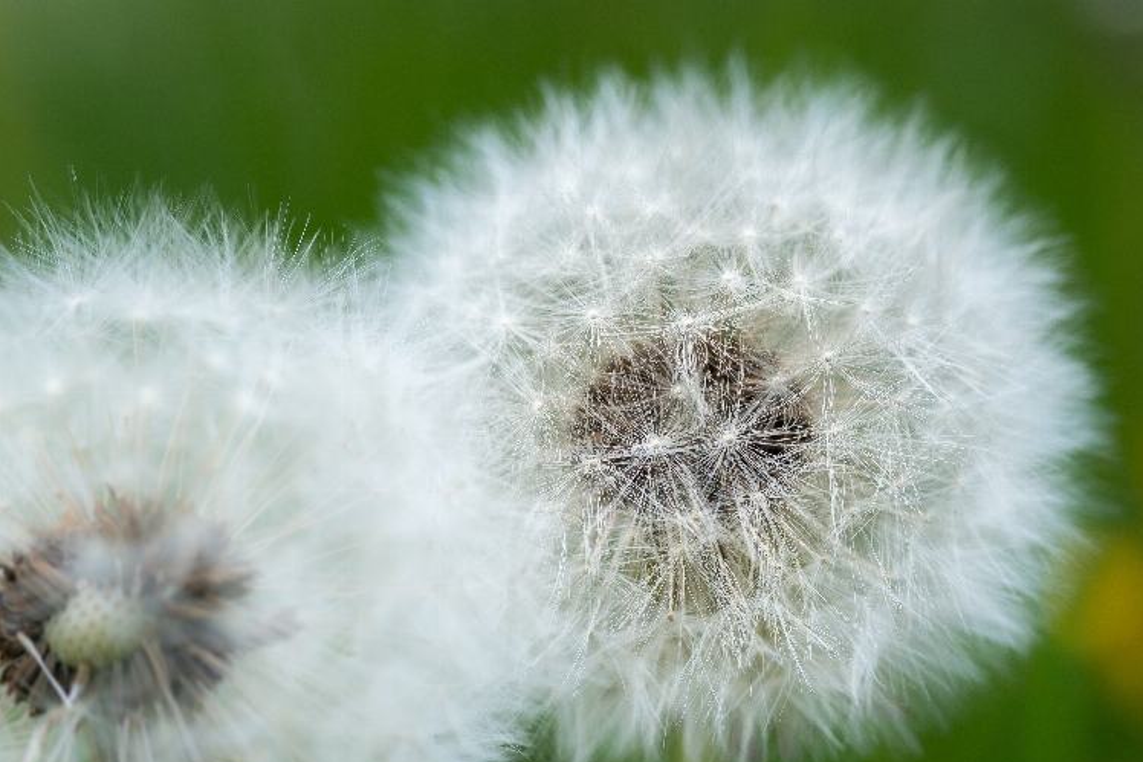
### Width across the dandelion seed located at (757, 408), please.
Around 4.5 centimetres, I'd say.

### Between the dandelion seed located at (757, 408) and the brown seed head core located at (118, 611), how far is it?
Roughly 4.2 centimetres in a straight line.

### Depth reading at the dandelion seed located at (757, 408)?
Looks like 13.5 centimetres.

